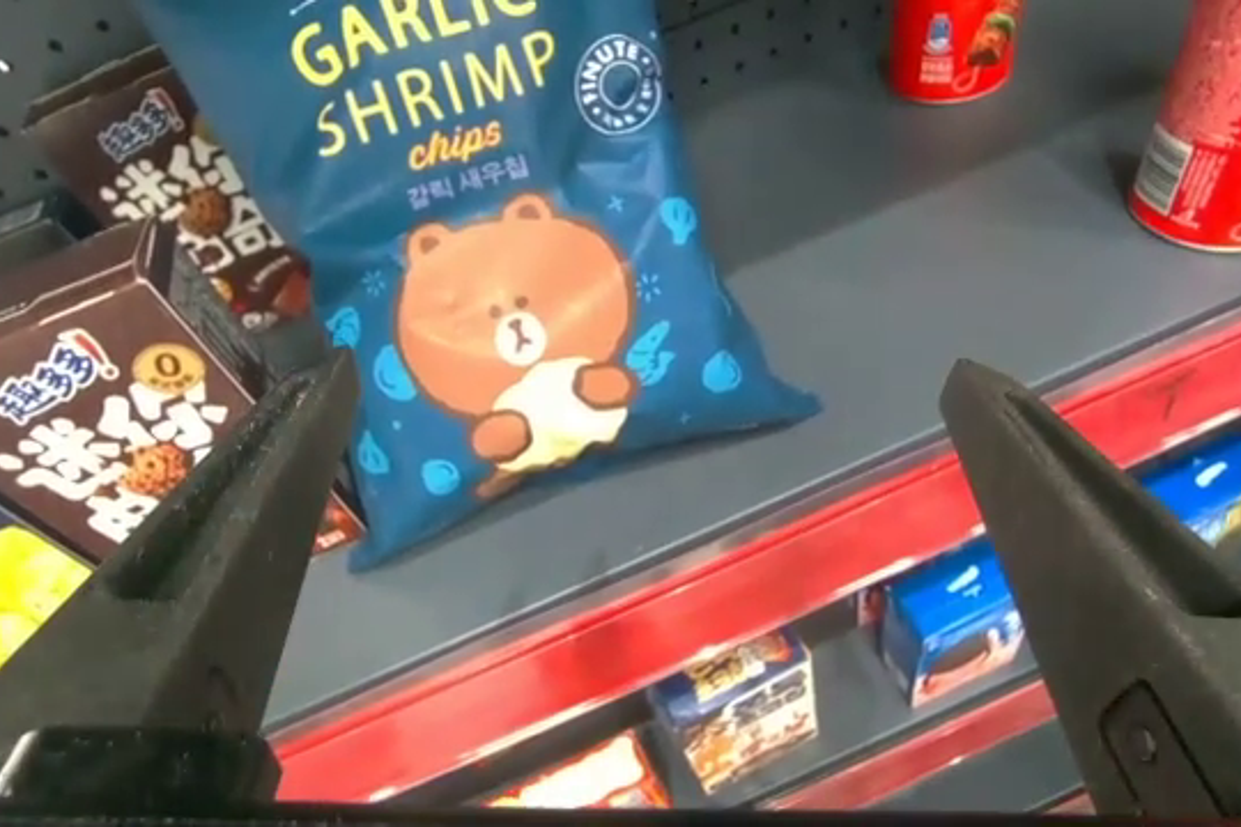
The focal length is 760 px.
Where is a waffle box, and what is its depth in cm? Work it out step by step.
Pixel: (736, 704)
Opposite edges: (678, 742), (810, 668)
Size in pixels = √((810 - 678)² + (742 - 668)²) = 151 px
Physical size ≈ 10.7 cm
Depth = focal length · physical size / size in pixels = 760 · 10.7 / 151 = 53.9 cm
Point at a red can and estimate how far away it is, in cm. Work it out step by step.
Pixel: (954, 67)
Opposite edges: (892, 51), (1012, 51)
Size in pixels = 1012 - 892 = 120 px
Physical size ≈ 6.2 cm
Depth = focal length · physical size / size in pixels = 760 · 6.2 / 120 = 39.3 cm
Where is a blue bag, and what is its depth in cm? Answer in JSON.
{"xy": [444, 129], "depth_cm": 27.1}
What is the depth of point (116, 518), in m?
0.283
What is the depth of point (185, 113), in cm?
35.6
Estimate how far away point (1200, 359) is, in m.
0.300
